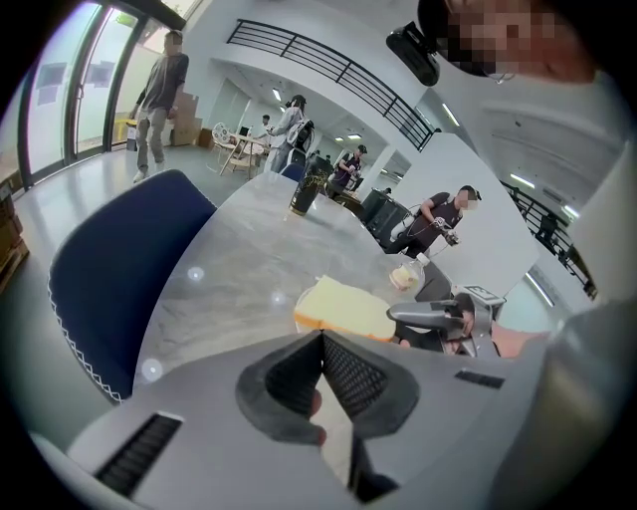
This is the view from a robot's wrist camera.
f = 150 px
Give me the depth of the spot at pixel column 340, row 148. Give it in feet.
Roughly 17.3 ft.
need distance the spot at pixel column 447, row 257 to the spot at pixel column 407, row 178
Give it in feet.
Estimated: 8.3 ft.
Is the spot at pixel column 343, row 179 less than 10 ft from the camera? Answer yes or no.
Yes
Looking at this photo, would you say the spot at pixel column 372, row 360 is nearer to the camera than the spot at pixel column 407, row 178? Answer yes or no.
Yes
